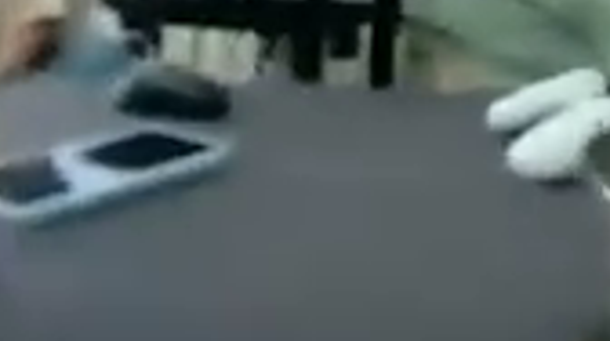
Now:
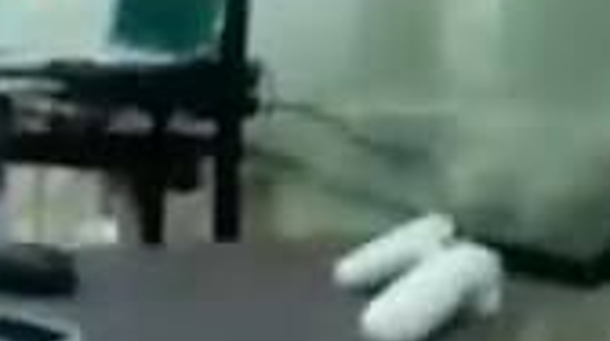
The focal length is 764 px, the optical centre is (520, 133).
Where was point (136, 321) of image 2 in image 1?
[282, 143]
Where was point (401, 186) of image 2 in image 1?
[558, 58]
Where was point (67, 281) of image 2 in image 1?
[216, 107]
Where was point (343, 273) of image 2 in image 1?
[493, 116]
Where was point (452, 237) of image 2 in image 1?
[604, 91]
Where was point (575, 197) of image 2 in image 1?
out of view
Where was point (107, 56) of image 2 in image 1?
out of view
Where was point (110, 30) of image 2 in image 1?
out of view
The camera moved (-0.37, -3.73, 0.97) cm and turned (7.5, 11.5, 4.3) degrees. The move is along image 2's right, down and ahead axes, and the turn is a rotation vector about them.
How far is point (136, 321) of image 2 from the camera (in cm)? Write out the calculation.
In image 1: (282, 143)
Lens distortion: too large to triangulate
Depth by eye ~ 46.0 cm
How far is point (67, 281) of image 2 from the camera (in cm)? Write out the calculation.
In image 1: (216, 107)
Lens distortion: too large to triangulate
Depth by eye ~ 49.3 cm
